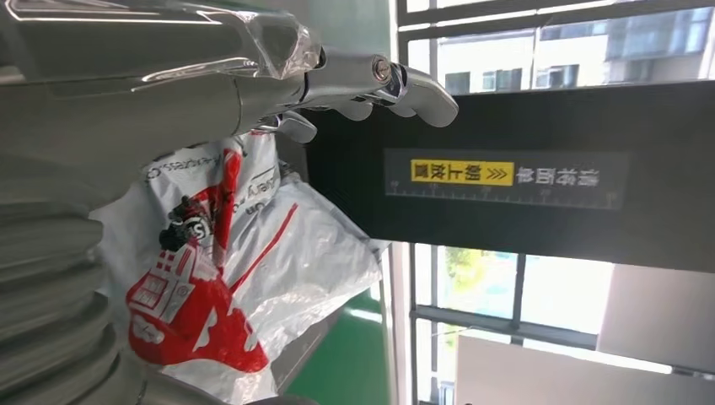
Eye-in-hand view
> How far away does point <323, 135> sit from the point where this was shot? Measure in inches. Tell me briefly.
Along the camera's viewing axis, point <323, 135> is 15.4 in out.
